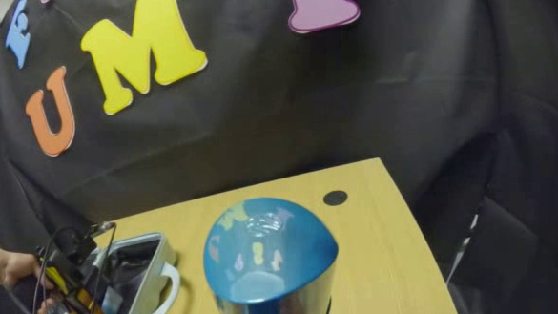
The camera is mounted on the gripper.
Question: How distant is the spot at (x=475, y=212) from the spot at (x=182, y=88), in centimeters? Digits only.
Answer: 91.6

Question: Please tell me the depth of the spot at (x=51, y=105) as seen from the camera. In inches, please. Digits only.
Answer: 29.8

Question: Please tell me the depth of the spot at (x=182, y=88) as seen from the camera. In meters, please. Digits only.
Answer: 0.699

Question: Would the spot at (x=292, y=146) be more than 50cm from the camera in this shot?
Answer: yes

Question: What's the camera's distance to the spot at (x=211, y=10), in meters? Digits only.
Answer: 0.604

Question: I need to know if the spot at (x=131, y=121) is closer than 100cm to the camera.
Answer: yes

